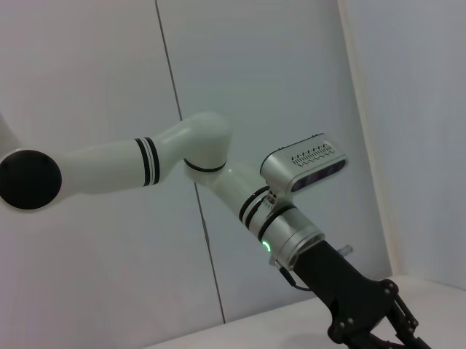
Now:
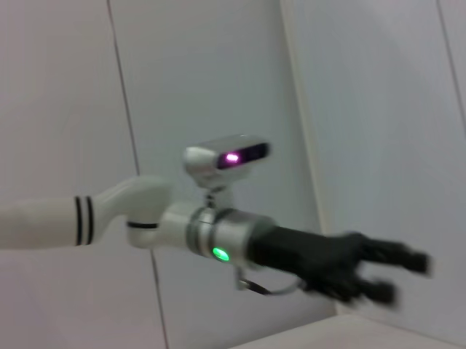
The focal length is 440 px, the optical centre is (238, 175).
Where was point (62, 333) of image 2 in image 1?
[121, 290]
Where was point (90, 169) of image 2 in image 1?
[140, 132]
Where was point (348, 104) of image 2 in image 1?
[407, 53]
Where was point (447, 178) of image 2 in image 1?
out of view
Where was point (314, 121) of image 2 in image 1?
[369, 74]
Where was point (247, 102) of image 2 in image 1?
[296, 56]
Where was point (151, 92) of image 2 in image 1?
[196, 50]
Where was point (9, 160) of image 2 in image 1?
[62, 124]
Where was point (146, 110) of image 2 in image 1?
[192, 70]
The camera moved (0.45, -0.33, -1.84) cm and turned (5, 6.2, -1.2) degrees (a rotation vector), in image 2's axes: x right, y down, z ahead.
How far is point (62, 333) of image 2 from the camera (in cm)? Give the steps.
Same point in image 1: (121, 290)
Lens distortion: small
Corrected for the turn = (121, 290) rotated by (-5, -6.2, 1.2) degrees = (61, 334)
Parallax in x = 61 - 62 = -1 px, too small to triangulate
Estimated depth ≈ 76.1 cm
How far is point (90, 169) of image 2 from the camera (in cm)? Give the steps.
Same point in image 1: (140, 132)
Lens distortion: small
Corrected for the turn = (140, 132) rotated by (-5, -6.2, 1.2) degrees = (90, 167)
Parallax in y = 167 - 169 = -2 px, too small to triangulate
Estimated depth ≈ 78.1 cm
